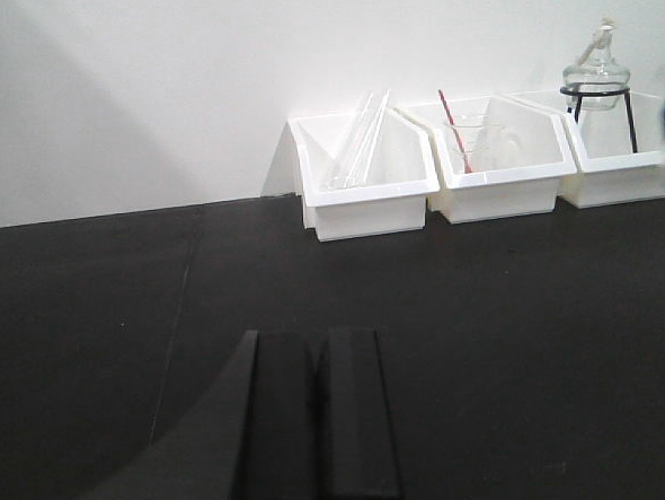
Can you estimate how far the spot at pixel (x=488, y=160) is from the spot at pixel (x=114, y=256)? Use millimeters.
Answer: approx. 528mm
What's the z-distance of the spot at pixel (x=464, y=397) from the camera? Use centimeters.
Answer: approx. 38.7cm
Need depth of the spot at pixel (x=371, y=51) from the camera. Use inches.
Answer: approx. 30.5in
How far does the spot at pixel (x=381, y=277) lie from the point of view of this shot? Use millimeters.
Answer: approx. 559mm
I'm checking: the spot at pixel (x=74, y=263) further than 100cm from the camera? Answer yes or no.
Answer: no
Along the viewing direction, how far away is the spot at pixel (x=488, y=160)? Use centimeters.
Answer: approx. 81.3cm
